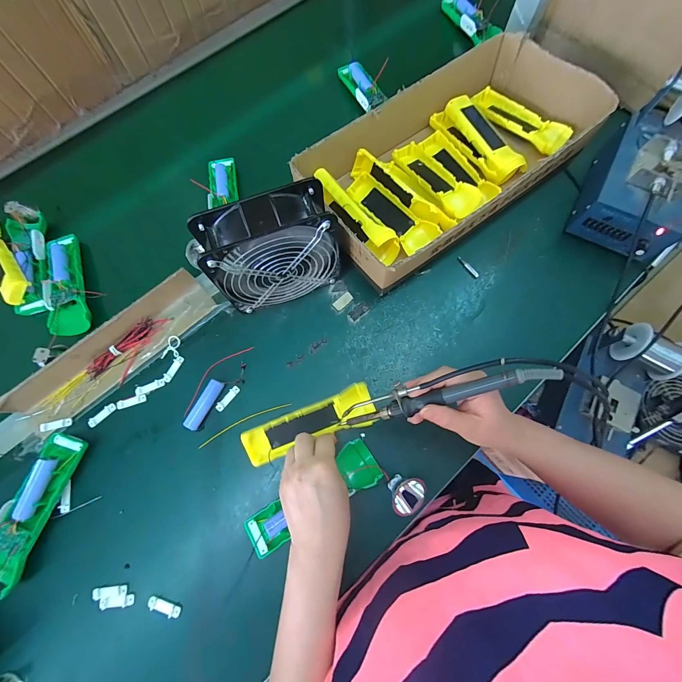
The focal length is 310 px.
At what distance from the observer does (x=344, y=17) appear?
794 millimetres

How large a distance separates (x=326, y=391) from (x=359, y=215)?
9.56 inches

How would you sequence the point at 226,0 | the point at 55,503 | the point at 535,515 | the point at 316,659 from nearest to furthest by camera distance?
1. the point at 316,659
2. the point at 535,515
3. the point at 55,503
4. the point at 226,0

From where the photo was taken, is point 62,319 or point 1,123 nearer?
point 62,319

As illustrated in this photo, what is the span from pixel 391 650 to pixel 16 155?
886 mm

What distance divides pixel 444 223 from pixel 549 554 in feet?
1.237

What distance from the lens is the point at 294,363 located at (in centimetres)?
42.0

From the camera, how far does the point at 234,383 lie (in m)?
0.410

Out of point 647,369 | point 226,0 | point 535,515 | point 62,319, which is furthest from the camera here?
point 226,0

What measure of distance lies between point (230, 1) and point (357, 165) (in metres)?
0.507

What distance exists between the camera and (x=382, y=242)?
1.311ft

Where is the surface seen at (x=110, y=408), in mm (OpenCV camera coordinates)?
(-303, 89, 404)

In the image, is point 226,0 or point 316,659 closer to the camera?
point 316,659

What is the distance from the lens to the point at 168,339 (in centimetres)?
42.6

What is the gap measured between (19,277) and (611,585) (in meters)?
0.723

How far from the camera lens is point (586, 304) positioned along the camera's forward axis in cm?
43.5

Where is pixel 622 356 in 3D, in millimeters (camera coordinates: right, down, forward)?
(443, 24, 483)

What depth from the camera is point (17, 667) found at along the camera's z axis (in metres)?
0.337

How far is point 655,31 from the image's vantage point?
459 mm

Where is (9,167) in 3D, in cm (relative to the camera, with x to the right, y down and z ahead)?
(-59.2, -30.9, 54.7)

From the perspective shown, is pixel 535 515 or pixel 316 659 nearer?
pixel 316 659

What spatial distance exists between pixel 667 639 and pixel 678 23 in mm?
736

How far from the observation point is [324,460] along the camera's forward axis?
0.298 m
